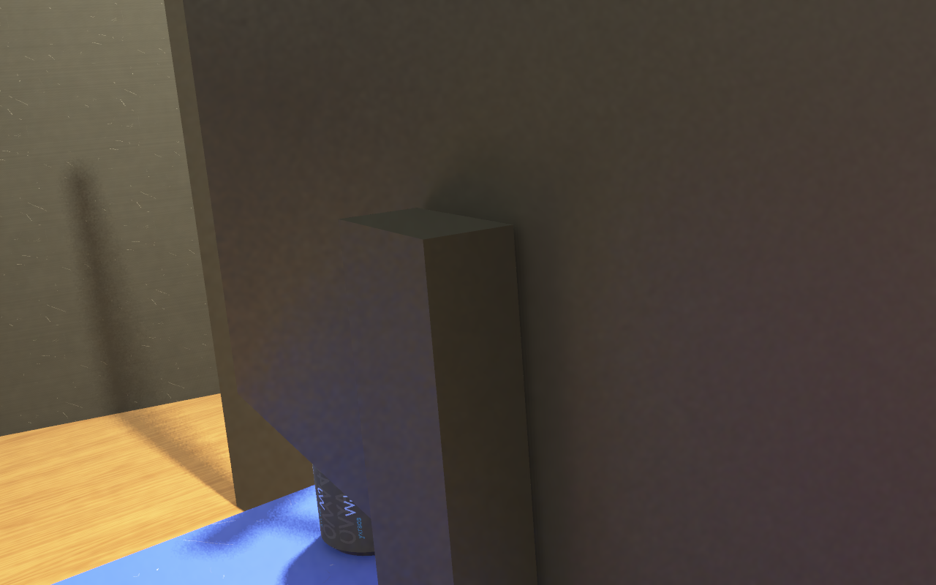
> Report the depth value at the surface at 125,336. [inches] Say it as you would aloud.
One hundred thirteen inches
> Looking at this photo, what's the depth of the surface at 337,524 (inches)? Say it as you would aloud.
Twenty-five inches
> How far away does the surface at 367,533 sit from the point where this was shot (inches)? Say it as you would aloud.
Twenty-five inches
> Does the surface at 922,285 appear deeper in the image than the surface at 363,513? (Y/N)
N
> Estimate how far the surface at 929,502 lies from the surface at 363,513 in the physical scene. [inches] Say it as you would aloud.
Twenty-one inches
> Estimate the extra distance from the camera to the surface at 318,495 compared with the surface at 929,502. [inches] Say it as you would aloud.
Twenty inches
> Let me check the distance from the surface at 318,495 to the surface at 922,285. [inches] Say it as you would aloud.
Twenty-two inches
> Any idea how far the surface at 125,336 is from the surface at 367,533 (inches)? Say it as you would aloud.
Ninety-seven inches
